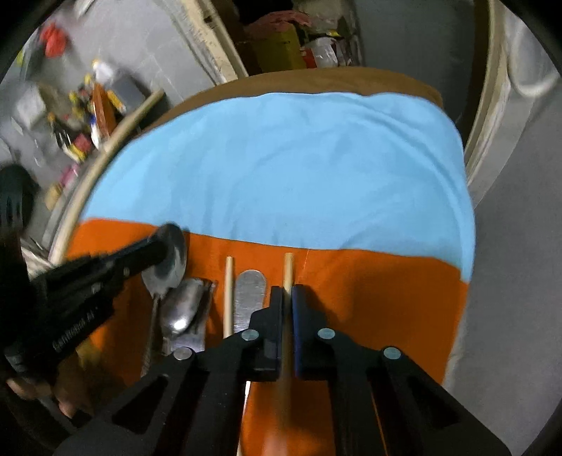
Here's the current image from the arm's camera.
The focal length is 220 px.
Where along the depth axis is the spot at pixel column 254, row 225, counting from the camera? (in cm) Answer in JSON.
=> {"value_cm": 13.9}
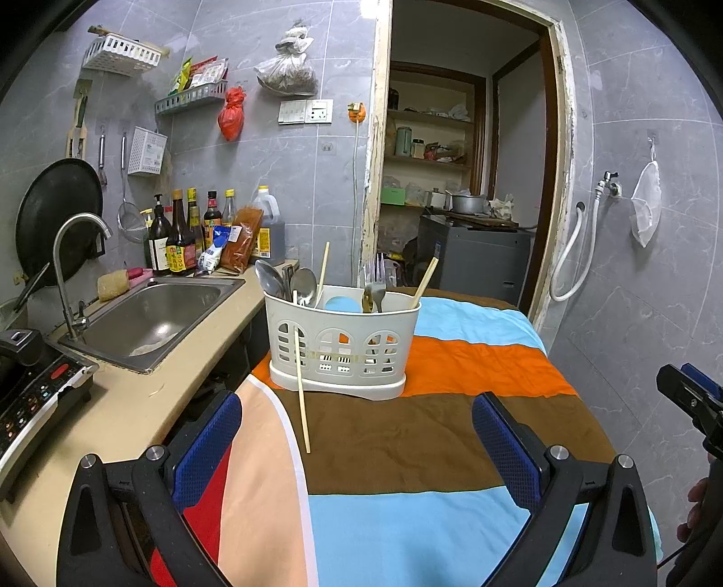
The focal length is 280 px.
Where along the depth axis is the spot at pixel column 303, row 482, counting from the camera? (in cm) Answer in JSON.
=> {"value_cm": 23.0}
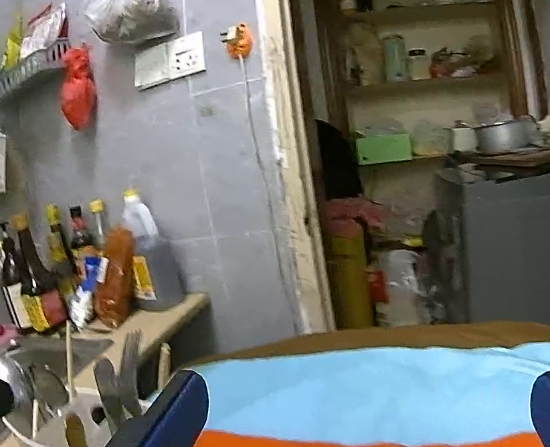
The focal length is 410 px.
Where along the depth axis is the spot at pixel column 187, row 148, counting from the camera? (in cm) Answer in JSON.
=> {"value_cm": 83.8}
